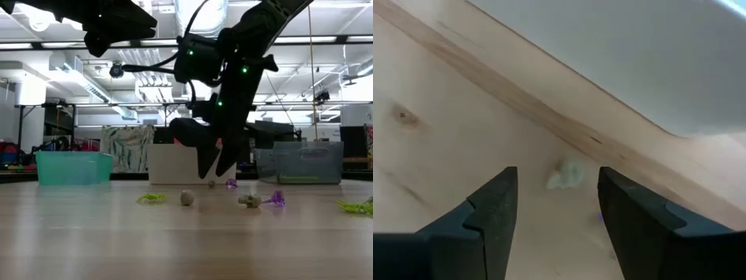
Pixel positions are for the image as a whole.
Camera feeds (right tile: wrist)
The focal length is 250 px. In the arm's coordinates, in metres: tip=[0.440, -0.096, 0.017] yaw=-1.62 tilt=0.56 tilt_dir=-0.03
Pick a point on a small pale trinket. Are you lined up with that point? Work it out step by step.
Small pale trinket: pixel (565, 175)
Where the gripper would land: (561, 183)
Offset right in the image ≈ 0.003 m
Offset up in the image ≈ 0.004 m
Image right, in the arm's axes = (cos(yaw), sin(yaw)) = (cos(-1.62), sin(-1.62)) = (-0.049, -0.999)
Image up, in the arm's axes = (-sin(yaw), cos(yaw)) = (0.999, -0.049)
Move = offset right × image right + offset up × image up = 0.003 × (-0.049, -0.999) + 0.004 × (0.999, -0.049) = (0.004, -0.003) m
New position = tip + move = (0.440, -0.096) + (0.004, -0.003) = (0.444, -0.099) m
Length of the move = √(0.004² + (-0.003)²) = 0.005 m
Lined up (within 0.02 m)? 0.005 < 0.02, so yes
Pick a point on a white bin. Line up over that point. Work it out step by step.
White bin: pixel (666, 62)
Where the gripper would land: (561, 183)
Offset right in the image ≈ 0.034 m
Offset up in the image ≈ 0.040 m
Image right, in the arm's axes = (cos(yaw), sin(yaw)) = (cos(-1.62), sin(-1.62)) = (-0.049, -0.999)
Image up, in the arm's axes = (-sin(yaw), cos(yaw)) = (0.999, -0.049)
Move = offset right × image right + offset up × image up = 0.034 × (-0.049, -0.999) + 0.040 × (0.999, -0.049) = (0.038, -0.036) m
New position = tip + move = (0.440, -0.096) + (0.038, -0.036) = (0.478, -0.132) m
Length of the move = √(0.038² + (-0.036)²) = 0.052 m
Already lined up (within 0.02 m)? 0.052 ≥ 0.02, so no
